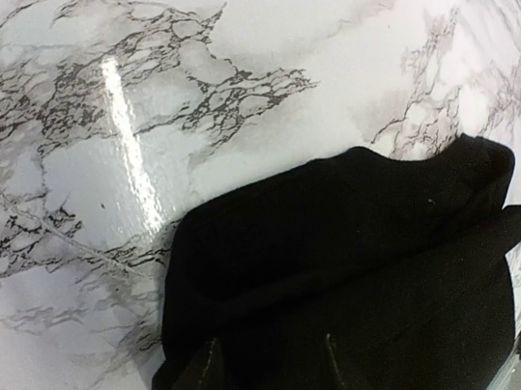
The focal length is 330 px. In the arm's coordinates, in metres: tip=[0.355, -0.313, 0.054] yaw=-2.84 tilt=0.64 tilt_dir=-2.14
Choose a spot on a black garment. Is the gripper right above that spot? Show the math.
Black garment: at (341, 282)
Where the gripper would land: (232, 320)
Gap right in the image ≈ 0.054 m
Gap up in the image ≈ 0.006 m
Image right, in the arm's axes = (cos(yaw), sin(yaw)) = (cos(-2.84), sin(-2.84)) = (-0.955, -0.297)
Image up, in the arm's axes = (-sin(yaw), cos(yaw)) = (0.297, -0.955)
Move = gap right × image right + gap up × image up = 0.054 × (-0.955, -0.297) + 0.006 × (0.297, -0.955) = (-0.050, -0.022) m
New position = tip + move = (0.355, -0.313) + (-0.050, -0.022) = (0.305, -0.335) m
Length of the move = √((-0.050)² + (-0.022)²) = 0.055 m
Lined up (within 0.02 m)? 0.055 ≥ 0.02, so no
